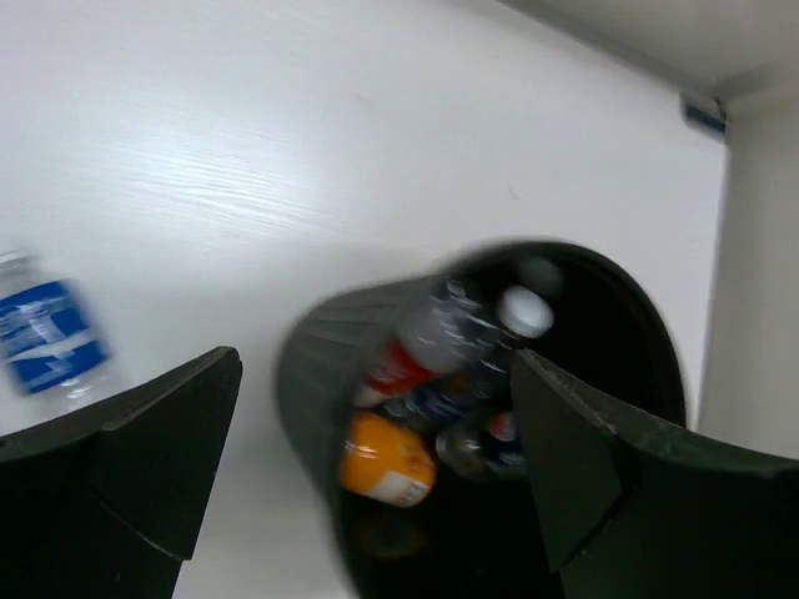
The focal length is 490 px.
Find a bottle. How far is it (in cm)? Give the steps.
Position in the image: (387, 464)
Endpoints: (376, 500), (401, 428)
Apparent size = √((401 - 376)² + (500 - 428)²) = 76 px
Physical size ≈ 6.0 cm
Distance from the camera = focal length × physical size / apparent size = 490 × 6.0 / 76 = 38.7 cm
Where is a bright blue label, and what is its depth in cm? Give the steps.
Position in the image: (48, 342)
Endpoints: (23, 292), (66, 378)
Apparent size = √((66 - 23)² + (378 - 292)²) = 96 px
Physical size ≈ 6.8 cm
Distance from the camera = focal length × physical size / apparent size = 490 × 6.8 / 96 = 34.7 cm
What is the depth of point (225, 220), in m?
0.44
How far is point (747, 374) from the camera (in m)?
0.73
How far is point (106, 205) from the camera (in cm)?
40.3
